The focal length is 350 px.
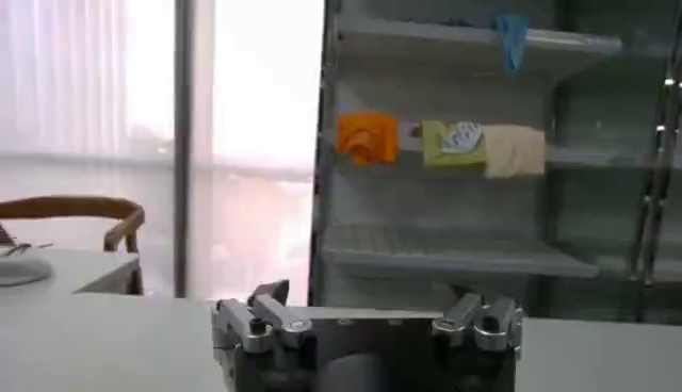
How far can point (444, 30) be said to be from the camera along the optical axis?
42.69 inches

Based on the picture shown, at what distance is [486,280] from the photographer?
147.4 cm

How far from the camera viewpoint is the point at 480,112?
57.18 inches

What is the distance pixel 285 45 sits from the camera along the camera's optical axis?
160.8cm

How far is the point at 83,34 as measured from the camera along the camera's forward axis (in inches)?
64.12

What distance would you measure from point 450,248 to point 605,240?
494mm

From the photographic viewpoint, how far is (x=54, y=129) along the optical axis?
5.521 ft

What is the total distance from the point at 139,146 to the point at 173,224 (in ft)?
1.342

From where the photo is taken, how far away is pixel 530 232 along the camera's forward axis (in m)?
1.471

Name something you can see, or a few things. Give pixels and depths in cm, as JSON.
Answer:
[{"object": "shelves", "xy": [458, 256], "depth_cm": 112.7}]

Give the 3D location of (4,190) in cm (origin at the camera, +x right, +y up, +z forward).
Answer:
(-165.4, 5.1, 171.5)

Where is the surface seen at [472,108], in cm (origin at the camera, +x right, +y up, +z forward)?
(54.0, 38.2, 145.0)

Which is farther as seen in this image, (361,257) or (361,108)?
(361,108)

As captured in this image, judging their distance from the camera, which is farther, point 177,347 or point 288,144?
point 288,144

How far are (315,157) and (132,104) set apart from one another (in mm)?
1205

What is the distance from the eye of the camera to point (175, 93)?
165.4 centimetres

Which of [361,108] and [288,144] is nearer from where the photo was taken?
[361,108]

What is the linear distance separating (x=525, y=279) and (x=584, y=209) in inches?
15.27
